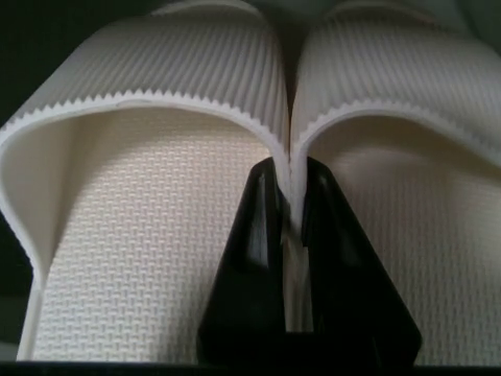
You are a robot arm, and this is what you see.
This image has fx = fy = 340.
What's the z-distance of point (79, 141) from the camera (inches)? 5.8 inches from the camera.
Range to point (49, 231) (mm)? I'd estimate 135 millimetres.
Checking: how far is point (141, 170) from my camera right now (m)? 0.139 metres from the camera.
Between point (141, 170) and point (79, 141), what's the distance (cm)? About 3.2 centimetres, straight-line.
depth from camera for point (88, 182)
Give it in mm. I'd say 145 millimetres.
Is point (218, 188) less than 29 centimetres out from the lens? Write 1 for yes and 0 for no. 1
